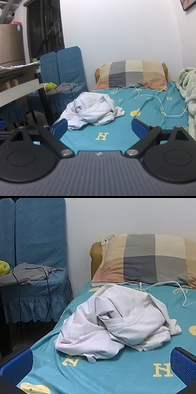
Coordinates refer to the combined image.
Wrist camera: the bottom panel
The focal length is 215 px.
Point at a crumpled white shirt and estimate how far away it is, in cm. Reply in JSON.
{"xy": [117, 324], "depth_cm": 49.6}
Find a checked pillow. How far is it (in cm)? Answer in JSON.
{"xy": [160, 264], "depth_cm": 108.4}
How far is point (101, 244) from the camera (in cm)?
129.3
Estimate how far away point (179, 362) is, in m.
0.12
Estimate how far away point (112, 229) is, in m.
1.34
